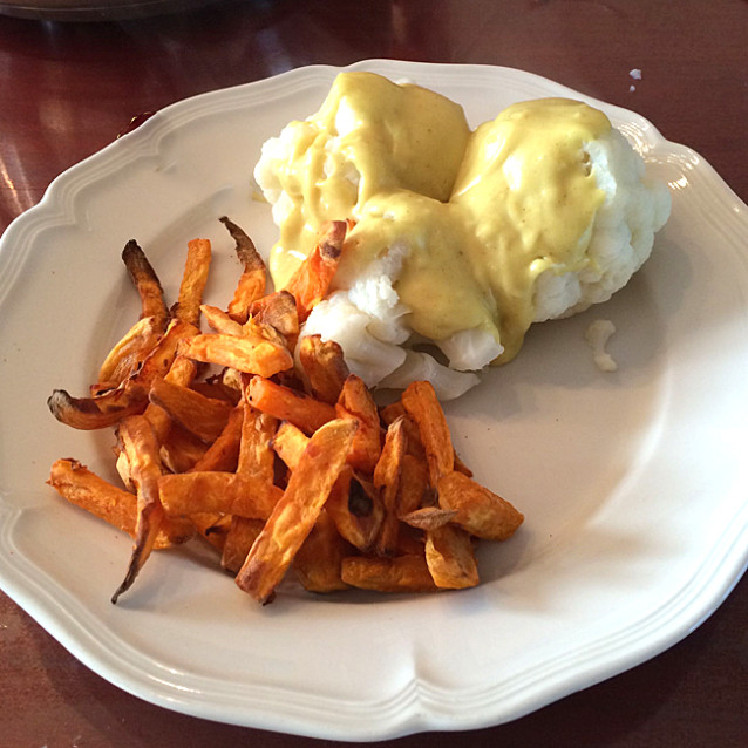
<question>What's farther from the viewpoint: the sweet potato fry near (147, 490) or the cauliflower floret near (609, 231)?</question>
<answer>cauliflower floret</answer>
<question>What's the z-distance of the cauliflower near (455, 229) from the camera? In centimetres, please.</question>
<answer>45.0</answer>
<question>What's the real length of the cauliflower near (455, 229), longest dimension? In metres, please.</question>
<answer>0.152</answer>
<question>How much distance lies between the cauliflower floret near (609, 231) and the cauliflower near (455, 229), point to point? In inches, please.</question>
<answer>2.5</answer>
